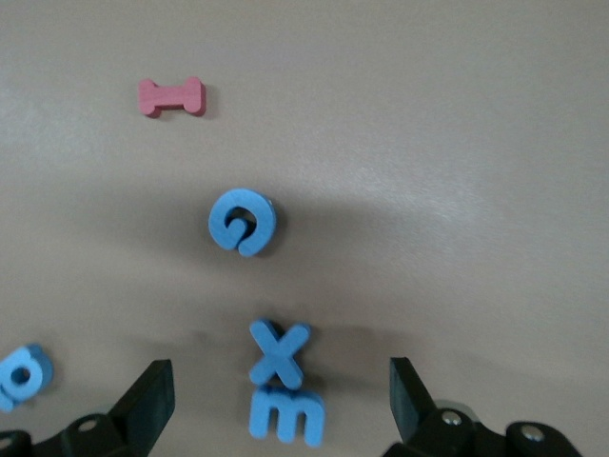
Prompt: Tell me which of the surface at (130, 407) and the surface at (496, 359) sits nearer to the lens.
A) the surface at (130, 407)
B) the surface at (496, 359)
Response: A) the surface at (130, 407)

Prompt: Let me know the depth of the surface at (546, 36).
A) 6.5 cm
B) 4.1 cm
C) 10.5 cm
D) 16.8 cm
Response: D) 16.8 cm

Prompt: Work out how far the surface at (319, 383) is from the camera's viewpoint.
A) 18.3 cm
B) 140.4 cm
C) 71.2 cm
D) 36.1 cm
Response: A) 18.3 cm

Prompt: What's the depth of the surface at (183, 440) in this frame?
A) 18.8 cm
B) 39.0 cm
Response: A) 18.8 cm

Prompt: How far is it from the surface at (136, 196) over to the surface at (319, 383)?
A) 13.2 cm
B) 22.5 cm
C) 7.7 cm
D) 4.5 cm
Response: A) 13.2 cm

